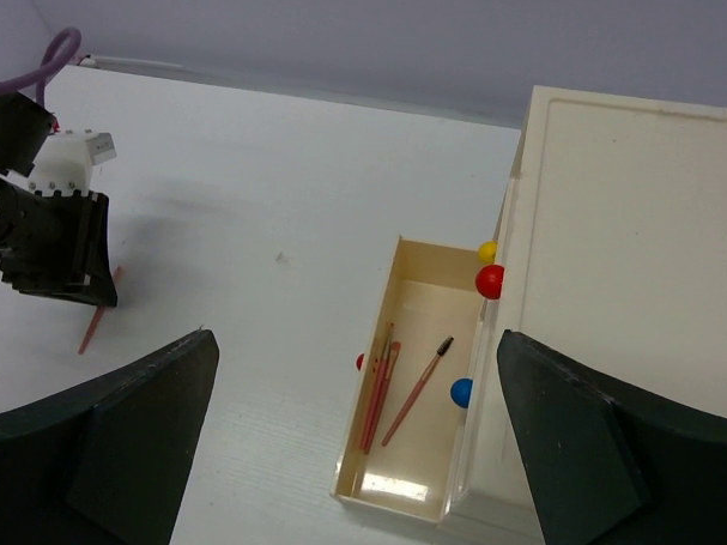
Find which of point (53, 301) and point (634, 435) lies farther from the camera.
point (53, 301)
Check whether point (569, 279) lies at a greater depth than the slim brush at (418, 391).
nope
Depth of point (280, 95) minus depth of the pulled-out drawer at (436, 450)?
25.3 cm
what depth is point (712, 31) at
46.7 cm
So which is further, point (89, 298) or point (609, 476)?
point (89, 298)
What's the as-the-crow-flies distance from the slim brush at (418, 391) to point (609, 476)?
35.1 cm
